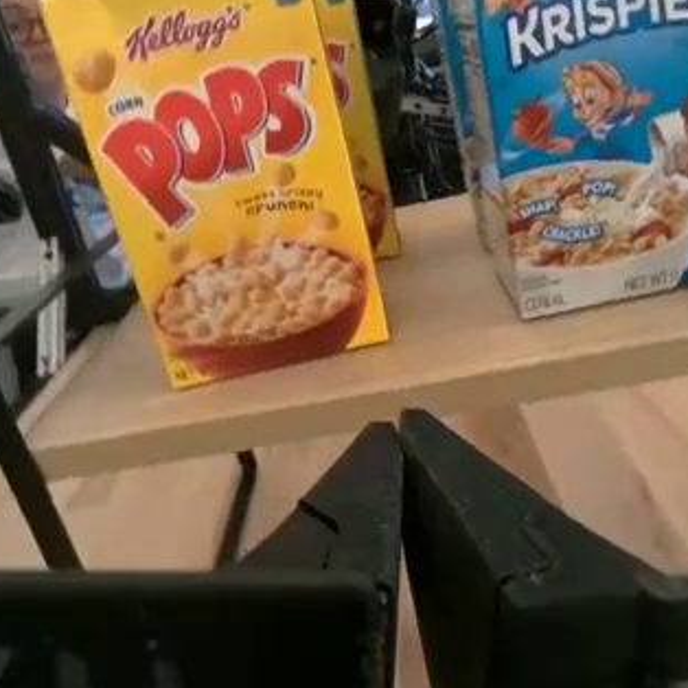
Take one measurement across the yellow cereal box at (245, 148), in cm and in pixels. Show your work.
Physical size ≈ 7.1 cm
Opposite edges: (101, 184), (339, 126)
Apparent size = √((339 − 101)² + (184 − 126)²) = 245 px
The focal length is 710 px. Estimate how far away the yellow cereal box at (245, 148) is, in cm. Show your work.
Depth = focal length × physical size ÷ apparent size = 710 × 7.1 ÷ 245 = 20.6 cm
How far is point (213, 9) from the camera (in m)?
0.189
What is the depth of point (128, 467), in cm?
21.4
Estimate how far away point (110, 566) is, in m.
0.395
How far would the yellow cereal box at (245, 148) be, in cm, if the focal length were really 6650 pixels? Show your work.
Depth = focal length × physical size ÷ apparent size = 6650 × 7.1 ÷ 245 = 192.7 cm
